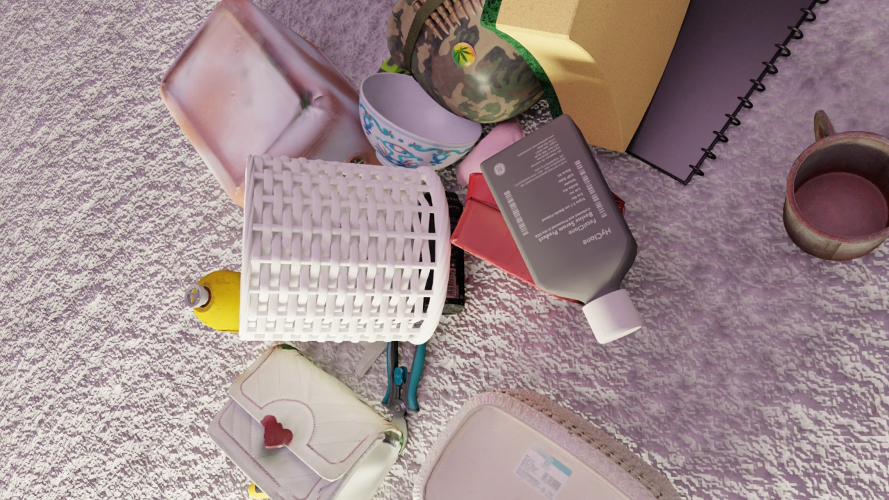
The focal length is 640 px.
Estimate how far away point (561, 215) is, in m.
0.484
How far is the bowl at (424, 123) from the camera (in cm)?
73.2
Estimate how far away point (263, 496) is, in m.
0.747
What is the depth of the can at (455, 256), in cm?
72.4
